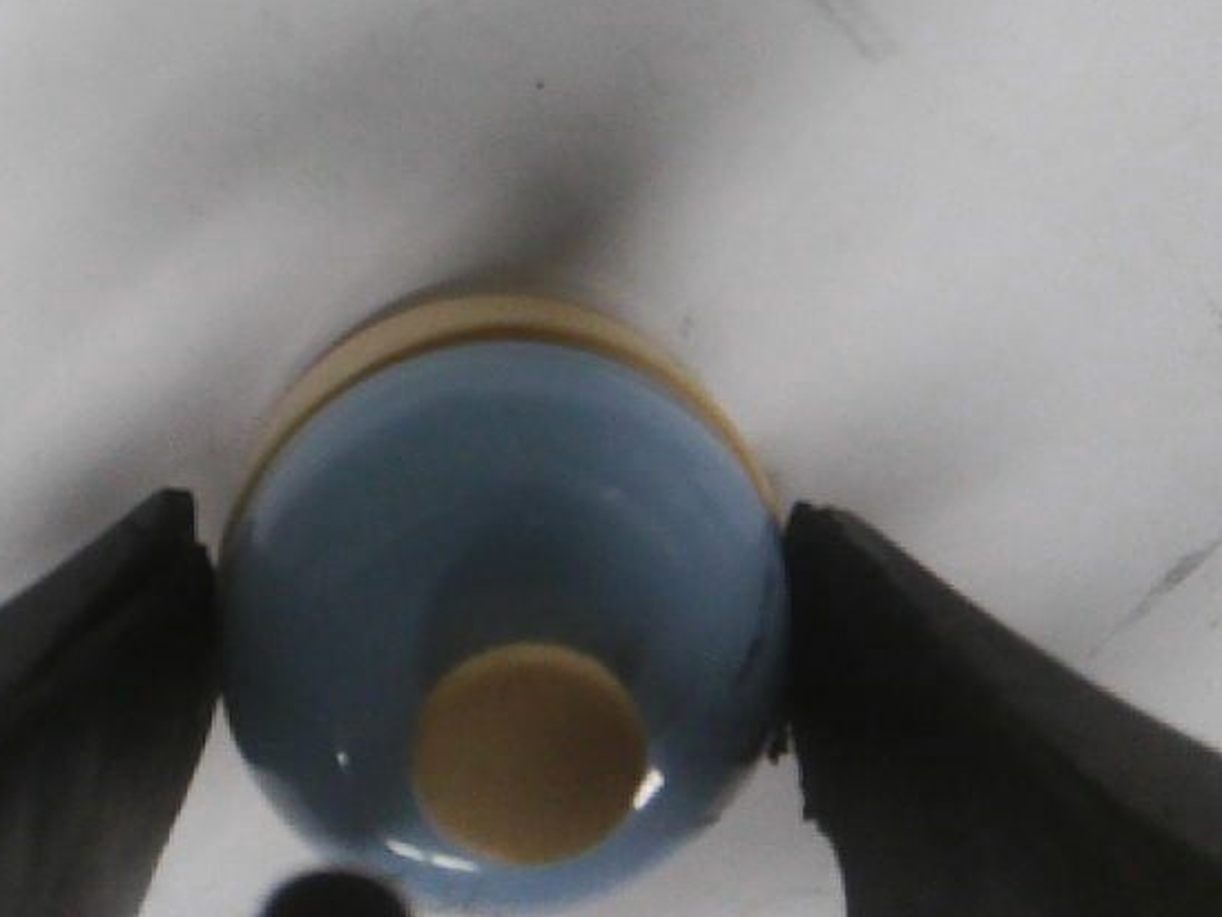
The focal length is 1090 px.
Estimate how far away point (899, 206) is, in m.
0.138
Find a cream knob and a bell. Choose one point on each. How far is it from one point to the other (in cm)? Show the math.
Cream knob: at (527, 748), depth ~ 9.3 cm
Bell: at (464, 494), depth ~ 9.8 cm
Difference in the image plane ~ 2.2 cm
Depth difference = 9.8 - 9.3 = 0.5 cm
Straight-line distance = sqrt(difference in the image plane**2 + depth difference**2) = sqrt(2.2**2 + 0.5**2) = 2.3 cm
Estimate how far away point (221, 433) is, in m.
0.135
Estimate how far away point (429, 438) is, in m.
0.101
